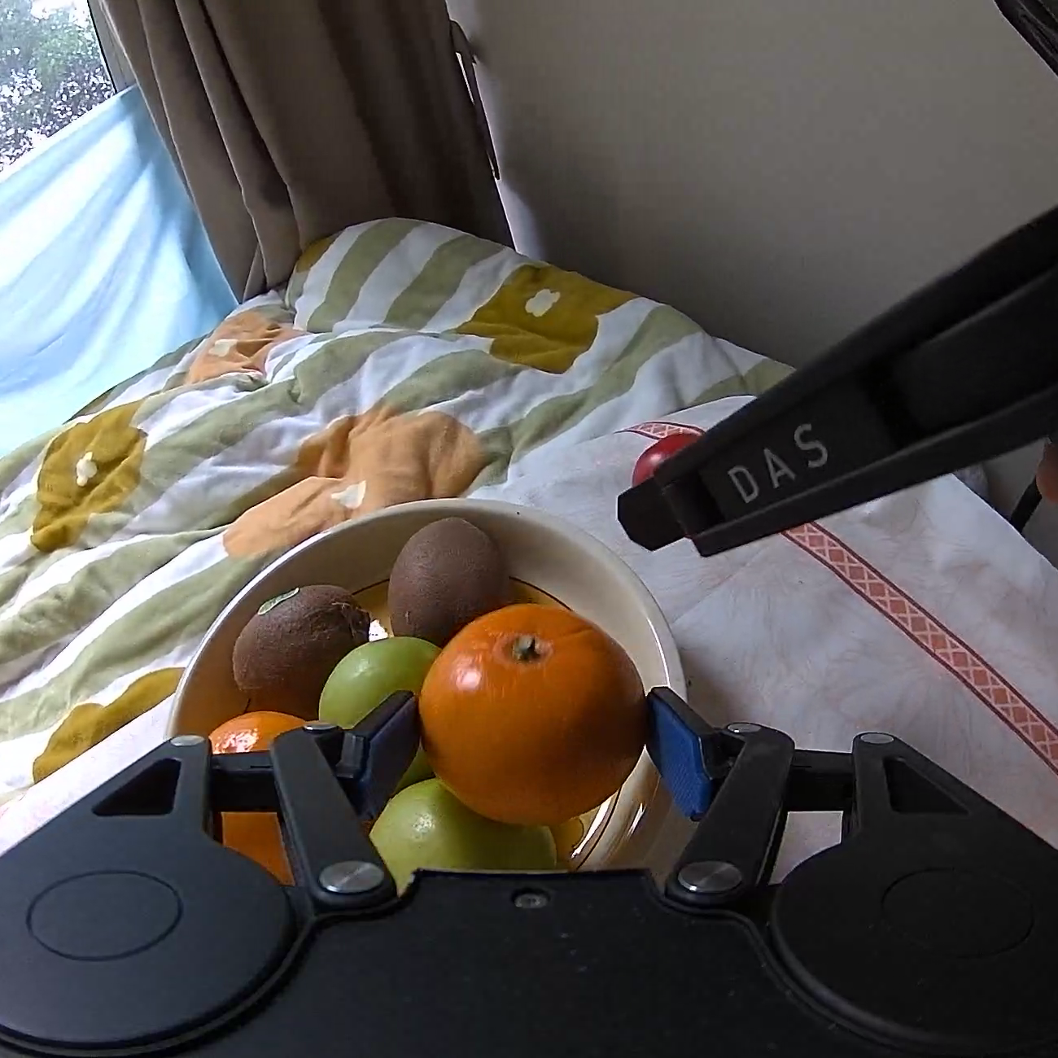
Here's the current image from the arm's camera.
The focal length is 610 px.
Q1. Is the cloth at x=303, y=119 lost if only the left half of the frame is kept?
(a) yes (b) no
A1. (b) no

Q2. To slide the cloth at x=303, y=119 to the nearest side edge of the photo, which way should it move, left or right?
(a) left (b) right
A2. (a) left

